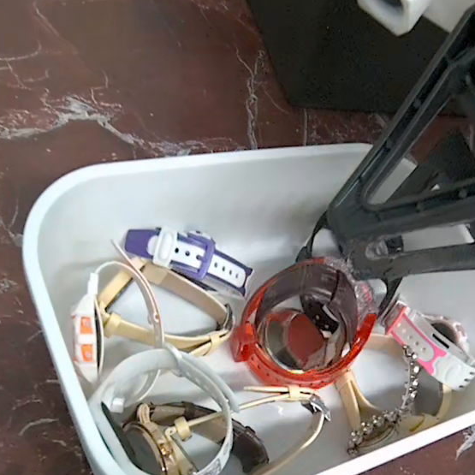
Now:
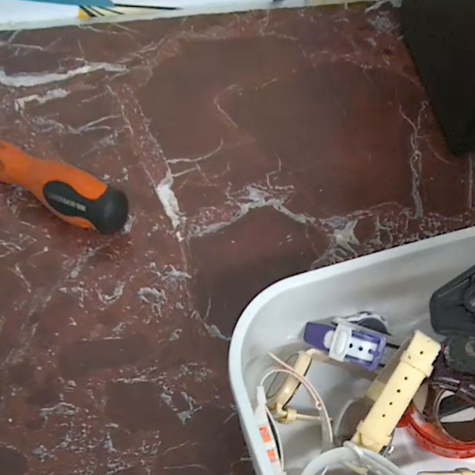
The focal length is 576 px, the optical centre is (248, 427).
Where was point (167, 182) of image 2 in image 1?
out of view
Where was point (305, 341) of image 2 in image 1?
[126, 249]
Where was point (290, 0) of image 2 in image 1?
out of view
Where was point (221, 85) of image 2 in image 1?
out of view
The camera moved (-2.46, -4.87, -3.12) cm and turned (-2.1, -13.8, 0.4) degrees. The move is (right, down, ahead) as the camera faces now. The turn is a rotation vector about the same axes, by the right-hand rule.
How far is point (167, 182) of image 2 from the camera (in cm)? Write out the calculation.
Match in image 1: out of view, so can't triangulate
Depth by eye ~ 38.8 cm
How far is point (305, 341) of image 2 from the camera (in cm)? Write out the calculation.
Match in image 1: (126, 249)
Lens distortion: small, but non-square pixels can throw off triangulation
Depth by eye ~ 32.9 cm
